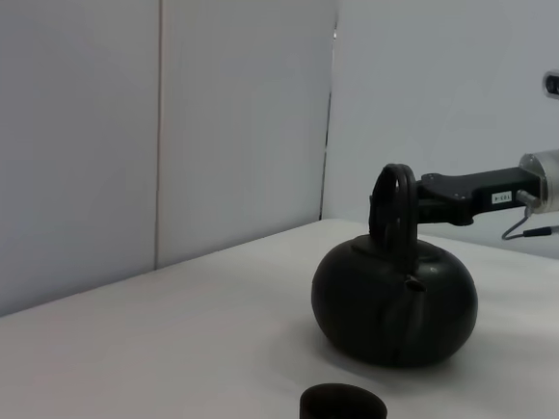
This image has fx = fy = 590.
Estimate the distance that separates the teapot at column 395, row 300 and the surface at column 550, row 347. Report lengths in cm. The distance is about 19.3 cm.
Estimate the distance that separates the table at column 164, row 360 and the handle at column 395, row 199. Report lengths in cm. The distance is about 21.6 cm.
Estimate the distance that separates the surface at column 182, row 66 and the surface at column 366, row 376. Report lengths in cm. The distance is about 39.5 cm.
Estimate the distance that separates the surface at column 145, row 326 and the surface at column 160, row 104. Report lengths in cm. The distance is about 24.8 cm.
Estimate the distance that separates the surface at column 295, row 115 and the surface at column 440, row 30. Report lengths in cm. The distance is about 24.5 cm.
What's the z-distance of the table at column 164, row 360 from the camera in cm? Roughly 45.5 cm from the viewpoint.
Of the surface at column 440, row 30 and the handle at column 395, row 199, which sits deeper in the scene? That's the surface at column 440, row 30.
